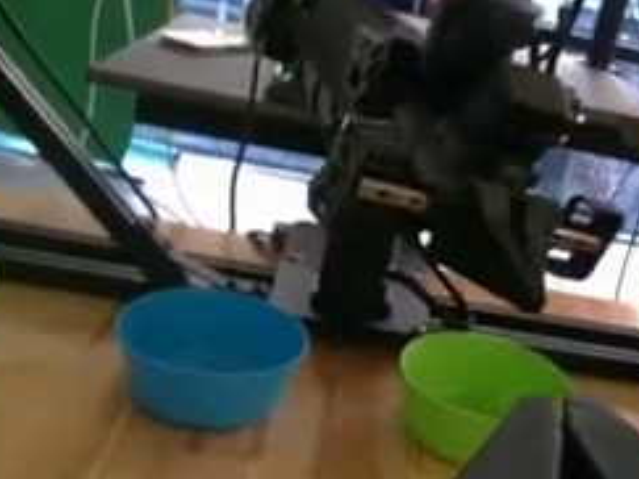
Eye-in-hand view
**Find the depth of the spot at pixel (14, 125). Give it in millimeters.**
649

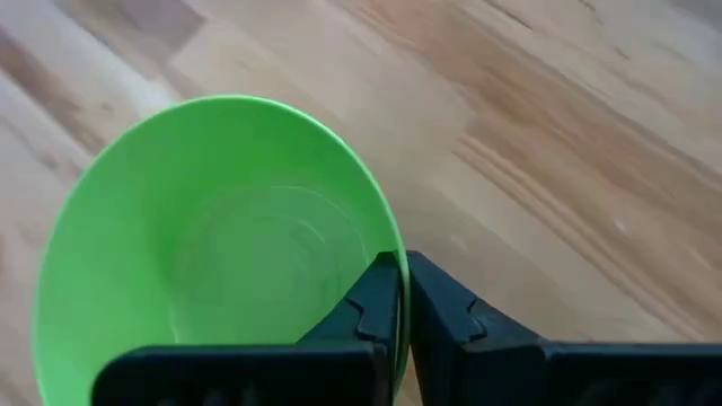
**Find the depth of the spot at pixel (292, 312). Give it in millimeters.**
133

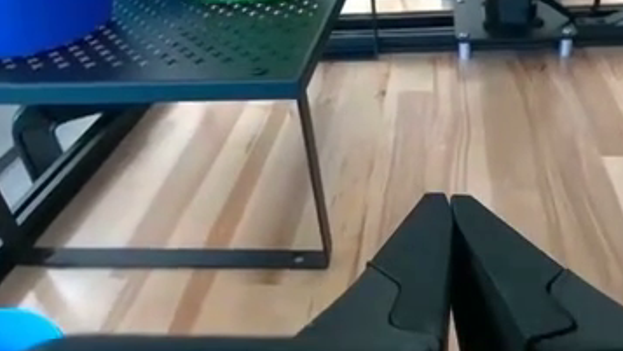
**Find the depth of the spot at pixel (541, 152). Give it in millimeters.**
408

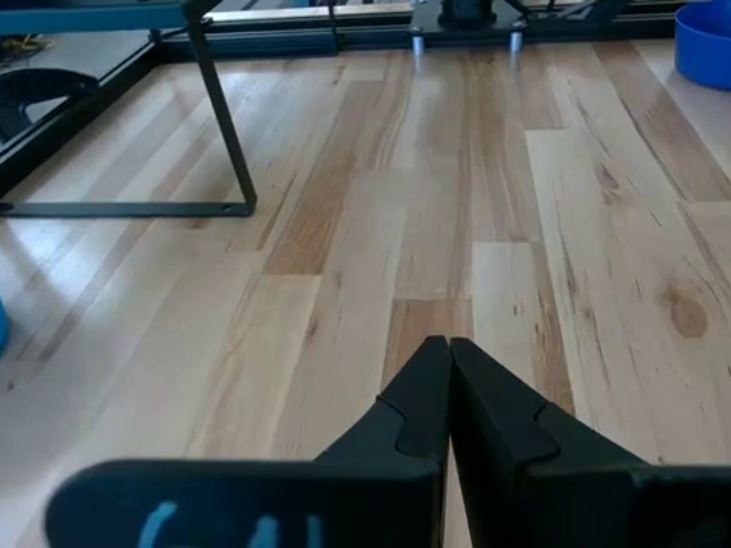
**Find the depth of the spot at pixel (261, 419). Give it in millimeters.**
229

